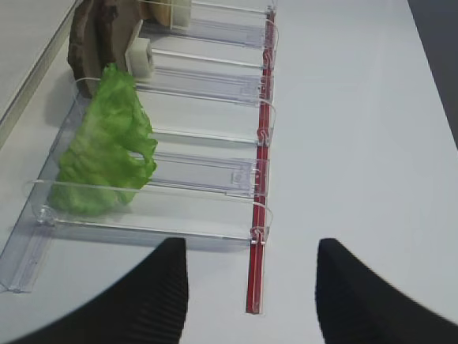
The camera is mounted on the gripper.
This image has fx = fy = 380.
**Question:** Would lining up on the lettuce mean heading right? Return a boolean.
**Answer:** False

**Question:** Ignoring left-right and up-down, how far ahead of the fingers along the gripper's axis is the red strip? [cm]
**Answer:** 14 centimetres

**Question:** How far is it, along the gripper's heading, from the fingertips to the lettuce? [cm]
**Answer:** 17 centimetres

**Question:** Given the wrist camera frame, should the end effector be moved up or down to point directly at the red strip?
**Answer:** Down

